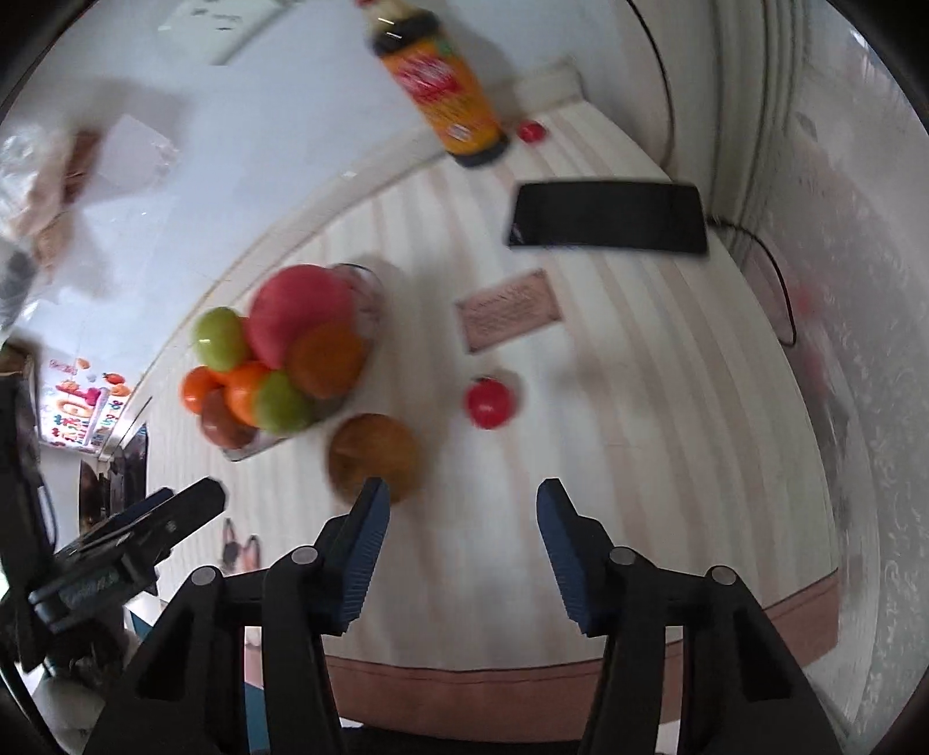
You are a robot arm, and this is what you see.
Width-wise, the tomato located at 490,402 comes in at 3.2 centimeters.
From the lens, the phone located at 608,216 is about 22.8 centimeters away.
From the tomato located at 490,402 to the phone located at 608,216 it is 16.3 centimeters.
